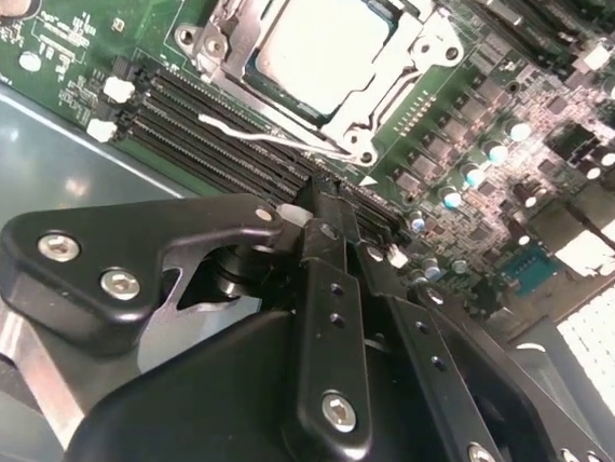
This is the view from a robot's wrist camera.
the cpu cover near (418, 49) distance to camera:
7 inches
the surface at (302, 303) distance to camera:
3 inches
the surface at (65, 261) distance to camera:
3 inches
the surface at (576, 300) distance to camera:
8 inches
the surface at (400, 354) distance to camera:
3 inches
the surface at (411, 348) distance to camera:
3 inches
